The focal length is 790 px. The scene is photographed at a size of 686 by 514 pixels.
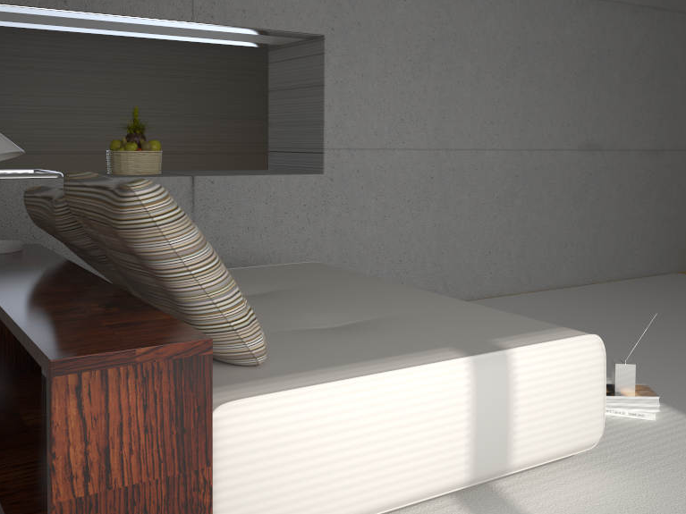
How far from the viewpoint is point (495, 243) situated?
632cm

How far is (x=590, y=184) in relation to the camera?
6829mm

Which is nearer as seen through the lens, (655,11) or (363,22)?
(363,22)

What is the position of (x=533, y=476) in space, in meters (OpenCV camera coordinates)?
(0.71, 0.81, 3.00)

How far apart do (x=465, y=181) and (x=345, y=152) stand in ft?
3.66

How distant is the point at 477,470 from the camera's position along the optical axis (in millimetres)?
2699

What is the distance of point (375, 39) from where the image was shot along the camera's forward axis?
5.50 meters

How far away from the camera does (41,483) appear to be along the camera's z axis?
110 inches

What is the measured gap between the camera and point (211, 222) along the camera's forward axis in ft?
16.5

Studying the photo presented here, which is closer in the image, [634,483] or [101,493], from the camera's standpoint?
[101,493]

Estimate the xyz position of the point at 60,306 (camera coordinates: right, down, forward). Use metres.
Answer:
(-0.87, 0.15, 2.50)

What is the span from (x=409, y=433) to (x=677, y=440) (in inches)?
57.2

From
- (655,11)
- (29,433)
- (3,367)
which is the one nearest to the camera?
(29,433)

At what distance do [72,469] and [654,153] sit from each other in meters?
6.53

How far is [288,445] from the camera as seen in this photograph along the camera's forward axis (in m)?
2.30

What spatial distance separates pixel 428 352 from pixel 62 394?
123 centimetres

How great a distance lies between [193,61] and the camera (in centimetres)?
903

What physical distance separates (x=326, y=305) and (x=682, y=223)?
5328 millimetres

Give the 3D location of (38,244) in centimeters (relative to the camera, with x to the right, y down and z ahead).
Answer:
(-149, -7, 396)

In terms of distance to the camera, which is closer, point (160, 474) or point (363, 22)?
point (160, 474)

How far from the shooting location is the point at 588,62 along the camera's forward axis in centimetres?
664

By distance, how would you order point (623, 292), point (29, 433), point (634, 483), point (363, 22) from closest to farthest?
point (634, 483) < point (29, 433) < point (363, 22) < point (623, 292)

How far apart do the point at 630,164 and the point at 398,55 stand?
2740 mm
